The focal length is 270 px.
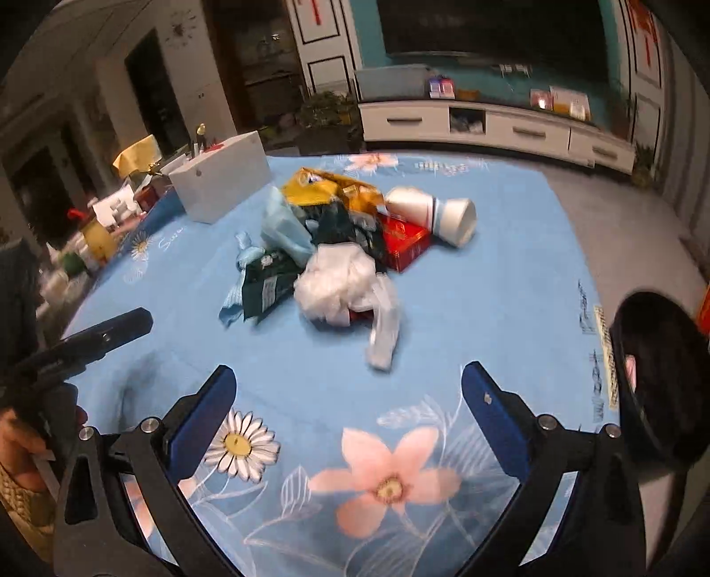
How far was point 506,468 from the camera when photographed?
63mm

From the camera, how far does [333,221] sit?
0.23 metres

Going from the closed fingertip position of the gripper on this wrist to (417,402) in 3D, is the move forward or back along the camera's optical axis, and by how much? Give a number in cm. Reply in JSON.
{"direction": "forward", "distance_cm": 5.0}

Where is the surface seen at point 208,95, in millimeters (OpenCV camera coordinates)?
(-1481, -1999, 2005)

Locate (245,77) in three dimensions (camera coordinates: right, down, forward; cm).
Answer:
(-117.0, -232.4, 216.1)

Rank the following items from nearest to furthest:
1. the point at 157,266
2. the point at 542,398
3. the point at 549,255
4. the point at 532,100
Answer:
the point at 542,398 < the point at 549,255 < the point at 157,266 < the point at 532,100

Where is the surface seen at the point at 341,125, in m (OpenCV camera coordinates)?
(-0.069, -1.139, 1.673)

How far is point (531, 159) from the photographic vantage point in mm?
1377

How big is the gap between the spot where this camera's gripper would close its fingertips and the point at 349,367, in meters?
0.09

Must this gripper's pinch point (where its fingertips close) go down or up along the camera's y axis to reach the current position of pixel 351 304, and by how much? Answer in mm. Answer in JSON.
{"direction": "up", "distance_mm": 25}

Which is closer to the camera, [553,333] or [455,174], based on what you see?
[553,333]

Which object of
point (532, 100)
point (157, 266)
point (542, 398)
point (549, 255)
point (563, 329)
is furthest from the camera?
point (532, 100)

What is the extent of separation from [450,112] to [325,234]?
170.6 centimetres

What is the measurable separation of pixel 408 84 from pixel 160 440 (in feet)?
6.40

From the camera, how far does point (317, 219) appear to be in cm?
25.1

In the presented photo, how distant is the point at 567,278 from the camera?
22.4cm

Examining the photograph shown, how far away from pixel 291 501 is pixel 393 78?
1976mm

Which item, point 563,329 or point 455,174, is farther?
point 455,174

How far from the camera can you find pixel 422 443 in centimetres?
15.8

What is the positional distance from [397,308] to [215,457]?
0.618 ft

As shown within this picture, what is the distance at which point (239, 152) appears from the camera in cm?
44.4

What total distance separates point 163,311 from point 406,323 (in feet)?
1.00

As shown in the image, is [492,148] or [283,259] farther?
[492,148]

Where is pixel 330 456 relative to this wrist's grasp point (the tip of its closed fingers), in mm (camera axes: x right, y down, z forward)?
(-16, 78, 33)

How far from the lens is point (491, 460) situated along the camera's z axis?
137 mm

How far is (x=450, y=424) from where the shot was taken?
6.39 inches

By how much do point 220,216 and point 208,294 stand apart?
0.22 m
